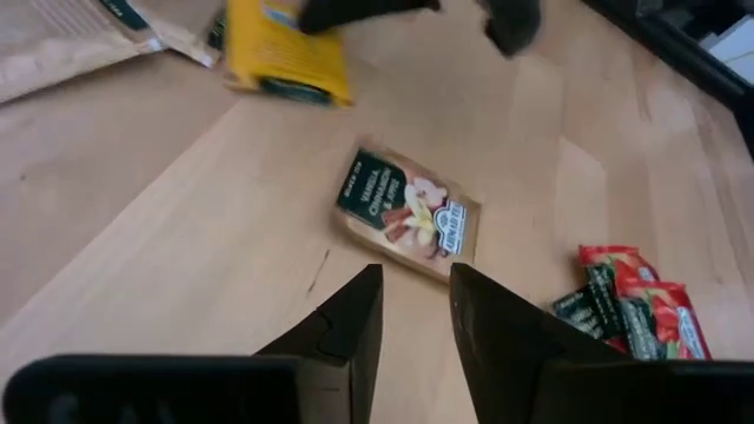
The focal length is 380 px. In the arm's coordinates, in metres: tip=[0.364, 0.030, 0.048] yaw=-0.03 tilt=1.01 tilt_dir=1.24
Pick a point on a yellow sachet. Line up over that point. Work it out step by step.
Yellow sachet: pixel (283, 53)
Going straight down, the gripper lands at: (348, 335)
Error right in the picture ≈ -0.049 m
Error up in the picture ≈ 0.138 m
Picture right, in the arm's axes = (cos(yaw), sin(yaw)) = (cos(-0.03), sin(-0.03)) = (1.000, -0.030)
Picture up, in the arm's axes = (-sin(yaw), cos(yaw)) = (0.030, 1.000)
Move = error right * picture right + error up * picture up = -0.049 * (1.000, -0.030) + 0.138 * (0.030, 1.000) = (-0.045, 0.139) m
Goal = tip + move = (0.364, 0.030) + (-0.045, 0.139) = (0.319, 0.169) m
Distance to move = sqrt((-0.045)^2 + 0.139^2) = 0.146 m
Lined up already (within 0.02 m)? 0.146 >= 0.02, so no
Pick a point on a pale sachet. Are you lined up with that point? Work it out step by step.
Pale sachet: pixel (405, 218)
Going straight down, the gripper lands at: (348, 335)
Error right in the picture ≈ 0.026 m
Error up in the picture ≈ 0.061 m
Picture right, in the arm's axes = (cos(yaw), sin(yaw)) = (cos(-0.03), sin(-0.03)) = (1.000, -0.030)
Picture up, in the arm's axes = (-sin(yaw), cos(yaw)) = (0.030, 1.000)
Move = error right * picture right + error up * picture up = 0.026 * (1.000, -0.030) + 0.061 * (0.030, 1.000) = (0.028, 0.060) m
Goal = tip + move = (0.364, 0.030) + (0.028, 0.060) = (0.392, 0.090) m
Distance to move = sqrt(0.028^2 + 0.060^2) = 0.066 m
Lined up (within 0.02 m)? 0.066 >= 0.02, so no
